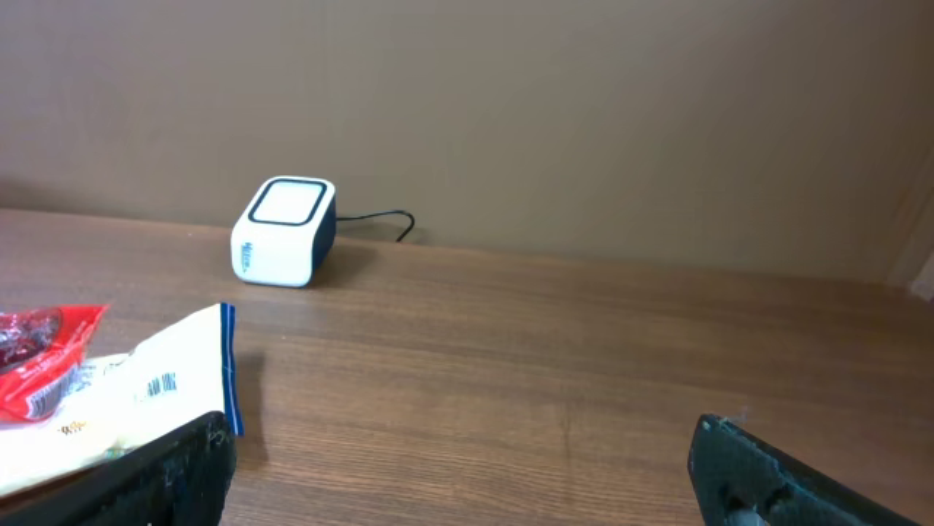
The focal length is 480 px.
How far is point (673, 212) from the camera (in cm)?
59.7
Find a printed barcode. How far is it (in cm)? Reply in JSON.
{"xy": [164, 382], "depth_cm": 30.3}
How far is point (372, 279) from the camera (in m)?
0.537
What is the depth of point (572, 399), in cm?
37.8
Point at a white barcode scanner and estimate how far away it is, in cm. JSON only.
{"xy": [286, 224], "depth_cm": 50.2}
